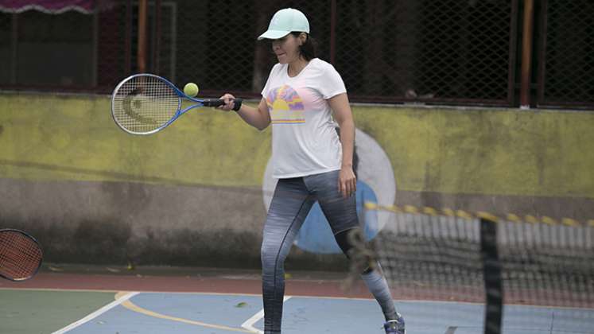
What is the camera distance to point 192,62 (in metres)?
24.4

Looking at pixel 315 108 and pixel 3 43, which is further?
pixel 3 43

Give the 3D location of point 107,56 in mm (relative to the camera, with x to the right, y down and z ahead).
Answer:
(-1920, -1118, 21437)

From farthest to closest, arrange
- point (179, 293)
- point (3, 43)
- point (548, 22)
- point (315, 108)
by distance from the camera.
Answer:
point (3, 43), point (548, 22), point (179, 293), point (315, 108)

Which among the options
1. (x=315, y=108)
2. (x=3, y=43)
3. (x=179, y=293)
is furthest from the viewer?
(x=3, y=43)

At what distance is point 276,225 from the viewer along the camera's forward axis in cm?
1198

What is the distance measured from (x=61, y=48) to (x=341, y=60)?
10613mm

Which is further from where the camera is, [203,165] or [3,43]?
[3,43]

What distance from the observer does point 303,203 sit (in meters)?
12.1

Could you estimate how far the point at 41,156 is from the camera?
1942 cm

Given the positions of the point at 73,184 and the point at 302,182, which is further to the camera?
the point at 73,184

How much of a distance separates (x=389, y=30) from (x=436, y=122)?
280cm

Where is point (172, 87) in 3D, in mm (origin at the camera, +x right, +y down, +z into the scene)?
(-753, -477, 12742)

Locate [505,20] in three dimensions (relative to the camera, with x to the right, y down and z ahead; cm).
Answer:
(196, -138, 1992)

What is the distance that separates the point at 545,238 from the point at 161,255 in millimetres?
12445

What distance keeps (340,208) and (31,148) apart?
313 inches

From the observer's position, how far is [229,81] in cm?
2242

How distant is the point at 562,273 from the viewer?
7.29m

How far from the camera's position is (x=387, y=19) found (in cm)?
2164

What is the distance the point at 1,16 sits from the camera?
26.5 metres

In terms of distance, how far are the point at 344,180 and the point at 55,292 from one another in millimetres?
5440

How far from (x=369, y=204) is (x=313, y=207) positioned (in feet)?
38.5

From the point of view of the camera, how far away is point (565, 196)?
18.8 meters
